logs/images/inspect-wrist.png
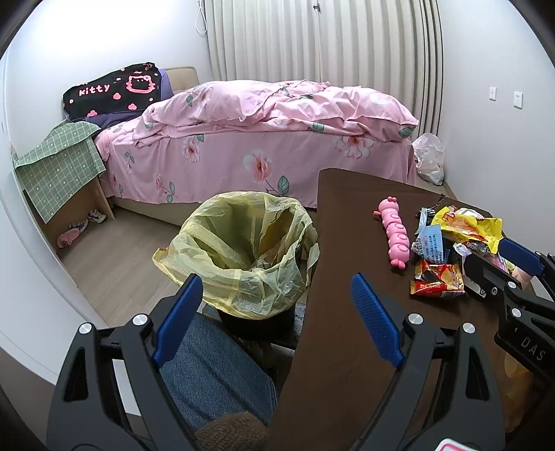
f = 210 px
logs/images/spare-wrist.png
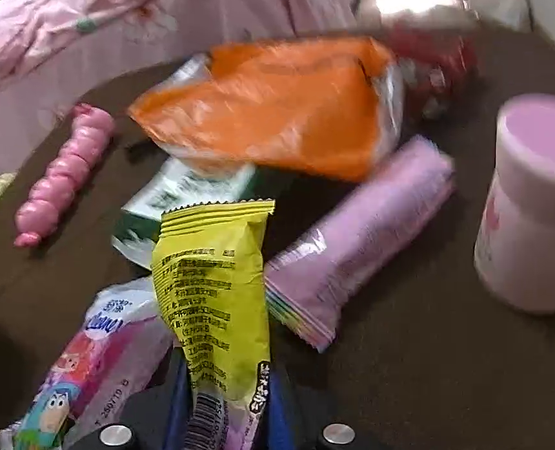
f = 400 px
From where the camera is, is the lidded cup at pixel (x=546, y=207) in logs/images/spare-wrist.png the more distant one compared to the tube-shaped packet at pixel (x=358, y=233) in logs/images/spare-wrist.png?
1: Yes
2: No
2
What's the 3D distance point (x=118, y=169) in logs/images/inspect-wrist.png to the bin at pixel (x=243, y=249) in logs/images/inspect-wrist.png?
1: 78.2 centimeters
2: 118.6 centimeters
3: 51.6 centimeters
2
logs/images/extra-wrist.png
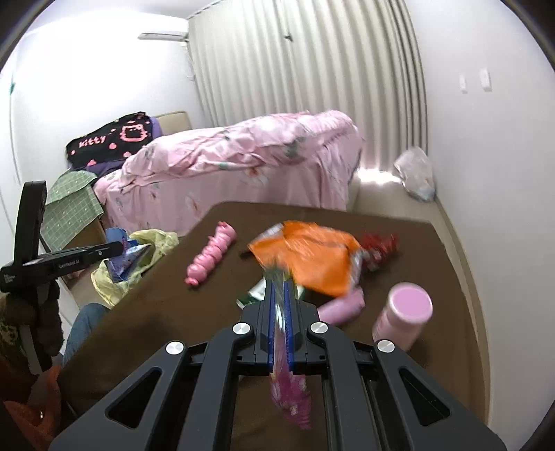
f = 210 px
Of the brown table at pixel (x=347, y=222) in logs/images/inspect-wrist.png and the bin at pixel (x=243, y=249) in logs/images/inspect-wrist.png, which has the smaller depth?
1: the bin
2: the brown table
2
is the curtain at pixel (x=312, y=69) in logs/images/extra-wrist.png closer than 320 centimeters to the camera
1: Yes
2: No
1
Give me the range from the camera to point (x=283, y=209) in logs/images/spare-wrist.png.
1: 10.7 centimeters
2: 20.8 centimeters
2
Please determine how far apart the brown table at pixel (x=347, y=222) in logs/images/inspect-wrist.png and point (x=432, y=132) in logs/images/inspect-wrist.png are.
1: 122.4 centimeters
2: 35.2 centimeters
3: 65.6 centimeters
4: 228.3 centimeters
4
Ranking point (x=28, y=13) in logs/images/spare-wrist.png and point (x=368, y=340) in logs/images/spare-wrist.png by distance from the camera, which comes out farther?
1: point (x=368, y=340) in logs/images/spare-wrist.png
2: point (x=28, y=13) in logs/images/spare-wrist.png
2
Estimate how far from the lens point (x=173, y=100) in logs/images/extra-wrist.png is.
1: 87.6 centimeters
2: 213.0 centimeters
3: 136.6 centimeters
2
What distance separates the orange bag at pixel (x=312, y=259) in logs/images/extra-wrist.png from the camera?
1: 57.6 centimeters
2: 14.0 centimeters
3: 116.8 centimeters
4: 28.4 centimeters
4
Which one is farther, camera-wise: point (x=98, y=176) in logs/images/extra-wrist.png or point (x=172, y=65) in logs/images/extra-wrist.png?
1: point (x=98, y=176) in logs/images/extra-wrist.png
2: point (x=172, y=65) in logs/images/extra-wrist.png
2
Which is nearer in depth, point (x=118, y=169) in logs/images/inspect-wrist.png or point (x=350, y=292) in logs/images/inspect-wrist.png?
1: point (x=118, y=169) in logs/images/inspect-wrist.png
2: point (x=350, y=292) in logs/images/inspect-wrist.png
2
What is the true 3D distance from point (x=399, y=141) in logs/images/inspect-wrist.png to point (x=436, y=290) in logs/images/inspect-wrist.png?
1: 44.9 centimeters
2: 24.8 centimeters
1
